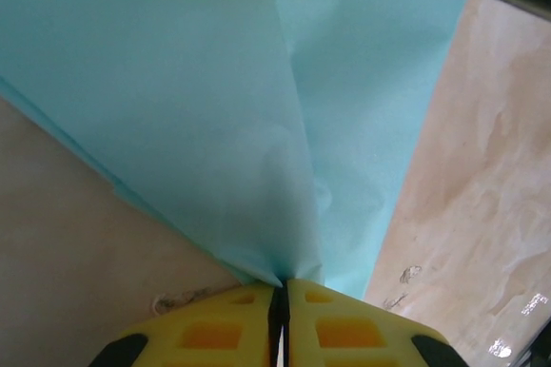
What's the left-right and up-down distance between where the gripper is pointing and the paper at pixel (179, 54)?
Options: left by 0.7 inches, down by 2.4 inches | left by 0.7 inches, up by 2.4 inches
left by 0.7 inches, up by 2.4 inches
